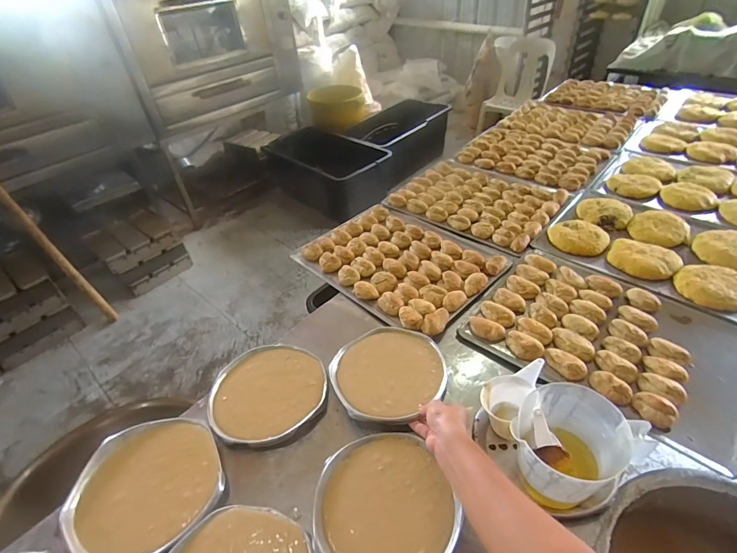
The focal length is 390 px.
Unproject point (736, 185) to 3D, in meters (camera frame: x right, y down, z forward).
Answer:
(1.048, -0.259, 1.075)

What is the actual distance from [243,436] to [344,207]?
6.892 feet

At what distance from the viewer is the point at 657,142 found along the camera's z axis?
1302 millimetres

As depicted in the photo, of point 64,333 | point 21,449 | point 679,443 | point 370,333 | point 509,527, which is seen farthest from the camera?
point 64,333

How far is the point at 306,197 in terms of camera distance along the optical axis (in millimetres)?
2801

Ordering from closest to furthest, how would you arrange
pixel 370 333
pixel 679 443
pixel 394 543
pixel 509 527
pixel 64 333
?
pixel 509 527
pixel 394 543
pixel 679 443
pixel 370 333
pixel 64 333

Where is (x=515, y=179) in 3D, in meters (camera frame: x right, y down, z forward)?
(0.463, -0.302, 1.214)

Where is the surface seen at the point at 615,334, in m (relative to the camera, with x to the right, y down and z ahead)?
(0.467, 0.111, 0.712)

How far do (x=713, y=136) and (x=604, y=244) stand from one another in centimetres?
80.4

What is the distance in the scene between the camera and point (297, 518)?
0.529 metres

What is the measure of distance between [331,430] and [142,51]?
244.0cm

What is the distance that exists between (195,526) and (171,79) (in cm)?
249.6

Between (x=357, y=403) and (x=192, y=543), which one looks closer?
(x=192, y=543)

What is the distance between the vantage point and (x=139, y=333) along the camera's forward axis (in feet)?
6.733

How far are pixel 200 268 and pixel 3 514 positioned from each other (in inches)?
58.07

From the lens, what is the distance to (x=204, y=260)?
8.255ft

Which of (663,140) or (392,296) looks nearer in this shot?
(392,296)

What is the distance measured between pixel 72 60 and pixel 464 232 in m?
2.314

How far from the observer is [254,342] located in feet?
6.343

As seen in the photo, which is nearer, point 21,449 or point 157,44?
point 21,449

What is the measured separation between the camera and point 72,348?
2.021 m

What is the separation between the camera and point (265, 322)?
6.681 ft

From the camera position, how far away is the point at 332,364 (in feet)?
2.339
